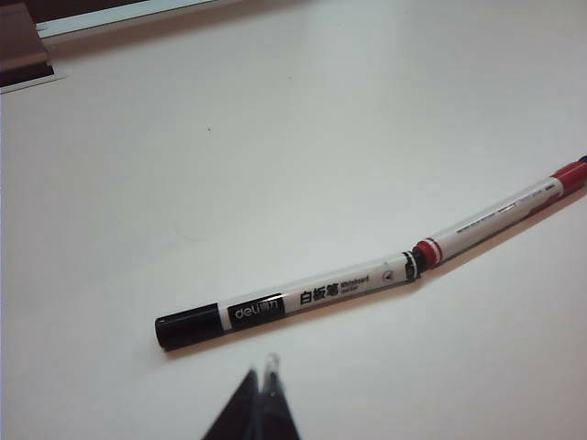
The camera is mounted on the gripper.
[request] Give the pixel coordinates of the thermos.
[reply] Not found
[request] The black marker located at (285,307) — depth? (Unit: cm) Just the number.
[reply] 21.3
